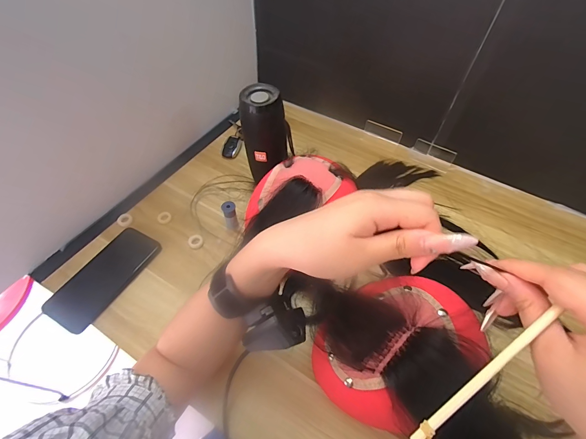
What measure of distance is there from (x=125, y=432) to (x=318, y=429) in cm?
21.5

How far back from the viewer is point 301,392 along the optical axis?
0.370 metres

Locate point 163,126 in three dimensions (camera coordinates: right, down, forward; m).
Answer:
(-0.233, -0.168, 0.541)

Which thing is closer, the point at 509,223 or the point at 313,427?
the point at 313,427

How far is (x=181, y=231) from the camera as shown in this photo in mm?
509

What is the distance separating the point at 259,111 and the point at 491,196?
46.7cm

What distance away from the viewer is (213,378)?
346 mm

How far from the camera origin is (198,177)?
1.904 ft

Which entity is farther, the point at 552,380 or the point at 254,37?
the point at 254,37

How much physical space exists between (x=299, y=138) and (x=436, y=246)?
486 millimetres

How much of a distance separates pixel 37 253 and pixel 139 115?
0.261 meters

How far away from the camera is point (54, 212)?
43.2 centimetres

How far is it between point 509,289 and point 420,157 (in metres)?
0.479

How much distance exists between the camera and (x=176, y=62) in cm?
50.0

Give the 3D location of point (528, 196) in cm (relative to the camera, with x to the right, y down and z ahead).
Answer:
(45.6, -4.4, 58.0)

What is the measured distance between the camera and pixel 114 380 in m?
0.291

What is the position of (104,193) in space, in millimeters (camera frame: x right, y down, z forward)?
(-316, -44, 502)

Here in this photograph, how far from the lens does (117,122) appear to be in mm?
435

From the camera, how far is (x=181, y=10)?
0.466m

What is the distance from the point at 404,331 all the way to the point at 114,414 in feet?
0.867

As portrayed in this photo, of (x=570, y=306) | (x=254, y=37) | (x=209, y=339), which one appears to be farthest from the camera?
(x=254, y=37)

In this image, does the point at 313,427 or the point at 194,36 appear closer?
the point at 313,427

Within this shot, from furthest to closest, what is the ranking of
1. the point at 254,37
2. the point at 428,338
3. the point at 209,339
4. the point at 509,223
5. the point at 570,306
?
the point at 254,37, the point at 509,223, the point at 209,339, the point at 428,338, the point at 570,306
